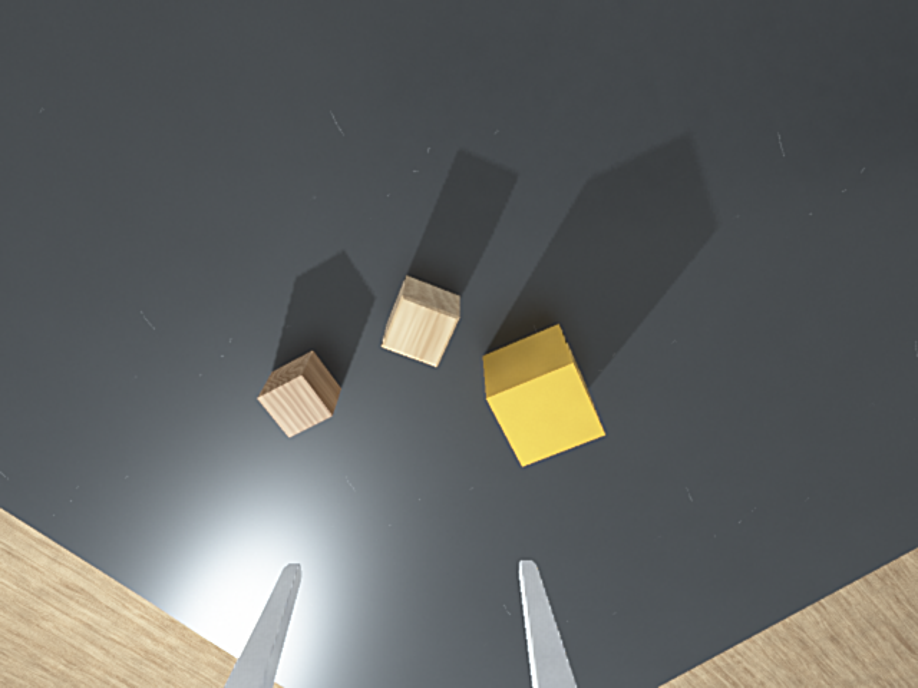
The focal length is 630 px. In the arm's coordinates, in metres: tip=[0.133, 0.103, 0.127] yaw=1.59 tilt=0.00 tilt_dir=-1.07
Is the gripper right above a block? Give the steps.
Block: pixel (422, 321)
Where the gripper would land: (436, 254)
Gap right in the image ≈ -0.006 m
Gap up in the image ≈ -0.025 m
Image right, in the arm's axes = (cos(yaw), sin(yaw)) = (cos(1.59), sin(1.59)) = (-0.019, 1.000)
Image up, in the arm's axes = (-sin(yaw), cos(yaw)) = (-1.000, -0.019)
Move = gap right × image right + gap up × image up = -0.006 × (-0.019, 1.000) + (-0.025) × (-1.000, -0.019) = (0.025, -0.006) m
Target = tip + move = (0.133, 0.103) + (0.025, -0.006) = (0.158, 0.097) m
Distance to move = √(0.025² + (-0.006)²) = 0.026 m
Lined up (within 0.02 m)? 0.026 ≥ 0.02, so no
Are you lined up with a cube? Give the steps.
Cube: pixel (540, 396)
Where the gripper would land: (436, 254)
Gap right in the image ≈ 0.053 m
Gap up in the image ≈ -0.060 m
Image right, in the arm's axes = (cos(yaw), sin(yaw)) = (cos(1.59), sin(1.59)) = (-0.019, 1.000)
Image up, in the arm's axes = (-sin(yaw), cos(yaw)) = (-1.000, -0.019)
Move = gap right × image right + gap up × image up = 0.053 × (-0.019, 1.000) + (-0.060) × (-1.000, -0.019) = (0.059, 0.054) m
Target = tip + move = (0.133, 0.103) + (0.059, 0.054) = (0.192, 0.157) m
Distance to move = √(0.059² + 0.054²) = 0.080 m
Lined up (within 0.02 m)? 0.080 ≥ 0.02, so no
